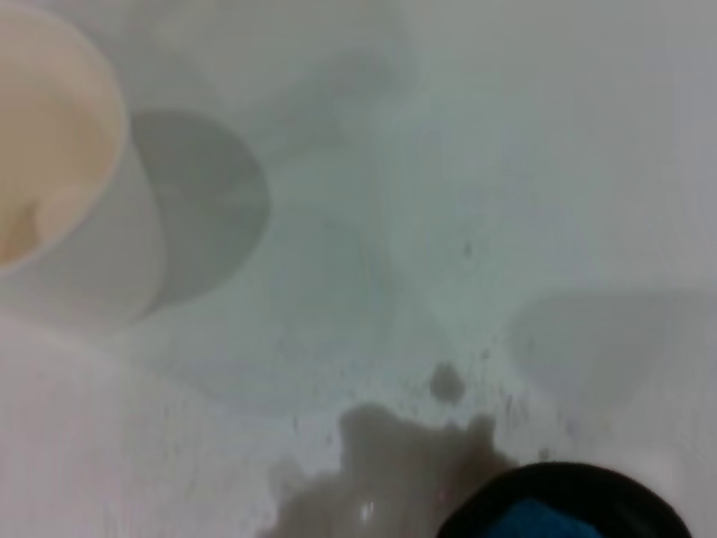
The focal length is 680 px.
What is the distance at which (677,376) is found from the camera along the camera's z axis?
226 mm

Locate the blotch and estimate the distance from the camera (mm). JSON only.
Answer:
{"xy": [392, 471], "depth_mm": 215}

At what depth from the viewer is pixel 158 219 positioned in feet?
0.77

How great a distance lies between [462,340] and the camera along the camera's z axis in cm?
22.8

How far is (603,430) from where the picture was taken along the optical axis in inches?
8.66

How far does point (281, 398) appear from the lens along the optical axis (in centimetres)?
22.0

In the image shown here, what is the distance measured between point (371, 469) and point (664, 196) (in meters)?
0.14

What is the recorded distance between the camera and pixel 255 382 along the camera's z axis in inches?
8.72

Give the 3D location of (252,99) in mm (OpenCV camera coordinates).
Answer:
(-42, -64, 255)

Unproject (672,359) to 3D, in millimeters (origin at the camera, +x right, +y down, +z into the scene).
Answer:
(102, 30, 228)

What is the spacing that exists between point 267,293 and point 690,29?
19.5cm

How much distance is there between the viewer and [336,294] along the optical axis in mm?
232

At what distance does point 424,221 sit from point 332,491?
0.10 metres

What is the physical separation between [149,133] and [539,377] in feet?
0.53

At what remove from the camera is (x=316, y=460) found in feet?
0.71
